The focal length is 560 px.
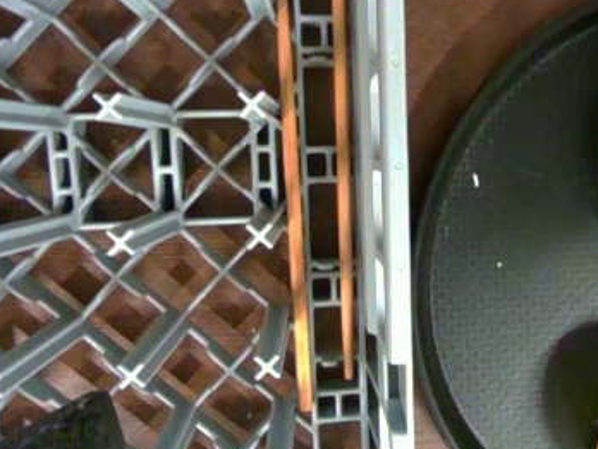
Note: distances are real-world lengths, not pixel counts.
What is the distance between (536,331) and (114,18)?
11.53 inches

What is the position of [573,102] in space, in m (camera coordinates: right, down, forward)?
(0.158, -0.071, 0.301)

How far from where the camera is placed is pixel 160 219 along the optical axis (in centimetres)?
27.4

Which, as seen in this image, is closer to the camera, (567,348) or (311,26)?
(311,26)

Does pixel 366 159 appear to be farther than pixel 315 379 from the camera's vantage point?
No

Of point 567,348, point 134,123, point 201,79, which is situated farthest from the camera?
point 567,348

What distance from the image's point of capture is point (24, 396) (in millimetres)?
330

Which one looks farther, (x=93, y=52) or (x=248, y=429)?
(x=248, y=429)

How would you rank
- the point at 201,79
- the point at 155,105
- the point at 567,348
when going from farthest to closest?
the point at 567,348 → the point at 201,79 → the point at 155,105

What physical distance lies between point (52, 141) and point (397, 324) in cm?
19.7

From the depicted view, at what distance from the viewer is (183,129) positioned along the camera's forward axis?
11.87 inches

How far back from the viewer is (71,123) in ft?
0.986

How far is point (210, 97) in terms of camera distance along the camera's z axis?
304 millimetres

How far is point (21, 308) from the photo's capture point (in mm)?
329

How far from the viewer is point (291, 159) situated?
28.7 centimetres

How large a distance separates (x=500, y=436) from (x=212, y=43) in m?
0.283

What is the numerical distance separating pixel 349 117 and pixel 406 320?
0.389 feet

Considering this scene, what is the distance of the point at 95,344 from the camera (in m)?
0.313

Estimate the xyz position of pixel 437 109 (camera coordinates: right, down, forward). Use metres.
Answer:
(0.078, -0.065, 0.307)

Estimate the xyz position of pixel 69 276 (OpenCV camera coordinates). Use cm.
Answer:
(-12.2, 2.8, 32.8)

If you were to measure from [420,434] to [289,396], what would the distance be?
0.085m

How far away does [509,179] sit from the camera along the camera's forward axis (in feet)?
1.012

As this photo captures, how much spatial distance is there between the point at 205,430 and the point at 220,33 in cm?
21.5
